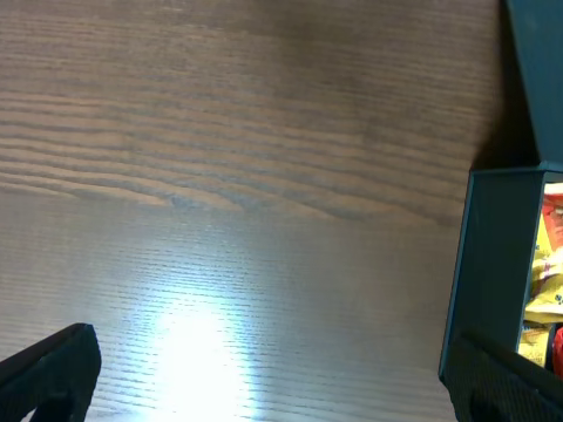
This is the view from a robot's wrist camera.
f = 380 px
Question: How far off is the container at (489, 270) from whoever took this picture?
Options: 17.4 centimeters | 28.0 centimeters | 44.9 centimeters
Answer: 28.0 centimeters

Question: Compare the point at (470, 368) with the point at (31, 148): which one is closer to the camera?
Options: the point at (31, 148) | the point at (470, 368)
Answer: the point at (470, 368)

Question: Need depth of the point at (263, 292) from the camera.
Options: 31.9 centimeters | 60.5 centimeters
Answer: 31.9 centimeters

